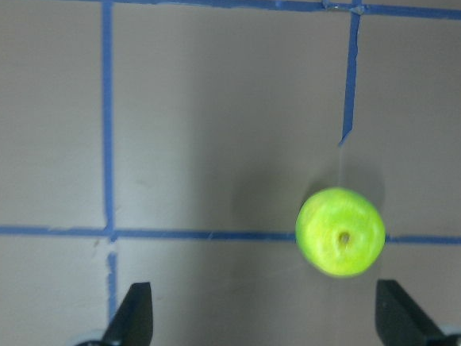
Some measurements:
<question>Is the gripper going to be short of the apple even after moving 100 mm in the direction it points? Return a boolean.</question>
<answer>True</answer>
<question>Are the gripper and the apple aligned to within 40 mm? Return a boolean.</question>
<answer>False</answer>
